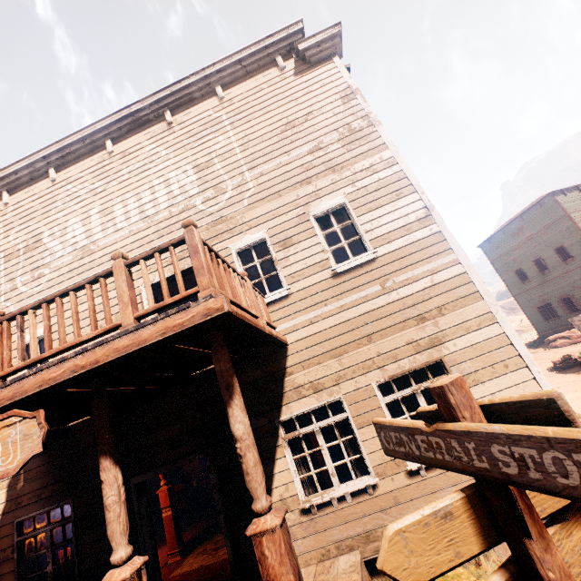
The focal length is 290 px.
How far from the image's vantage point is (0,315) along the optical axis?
3824 mm

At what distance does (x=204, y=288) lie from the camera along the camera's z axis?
3.22m

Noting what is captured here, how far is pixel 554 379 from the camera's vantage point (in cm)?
1445

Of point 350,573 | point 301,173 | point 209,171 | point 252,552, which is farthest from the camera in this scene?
point 209,171

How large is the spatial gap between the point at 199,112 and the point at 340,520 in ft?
34.1

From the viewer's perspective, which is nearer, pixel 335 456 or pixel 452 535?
pixel 452 535

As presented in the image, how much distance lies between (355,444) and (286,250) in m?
4.21

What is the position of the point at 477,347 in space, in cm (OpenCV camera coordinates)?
(343, 104, 535)

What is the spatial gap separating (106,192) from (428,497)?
34.1ft

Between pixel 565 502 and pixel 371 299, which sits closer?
pixel 565 502

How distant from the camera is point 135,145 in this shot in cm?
859

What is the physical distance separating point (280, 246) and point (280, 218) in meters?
0.73

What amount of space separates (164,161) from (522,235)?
30.8m

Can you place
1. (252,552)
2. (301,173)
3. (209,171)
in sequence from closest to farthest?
(252,552) → (301,173) → (209,171)

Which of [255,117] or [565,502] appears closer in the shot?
[565,502]

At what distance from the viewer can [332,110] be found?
24.7ft

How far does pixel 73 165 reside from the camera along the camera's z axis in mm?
8875

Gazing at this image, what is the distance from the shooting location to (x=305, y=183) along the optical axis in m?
7.06

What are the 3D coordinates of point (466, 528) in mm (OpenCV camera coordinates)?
(921, 1249, 1522)

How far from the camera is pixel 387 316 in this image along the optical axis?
19.1ft

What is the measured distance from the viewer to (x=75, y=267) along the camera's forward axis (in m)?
7.73

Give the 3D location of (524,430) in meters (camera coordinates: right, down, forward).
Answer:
(1.02, 0.61, 1.27)

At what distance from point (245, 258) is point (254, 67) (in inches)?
227
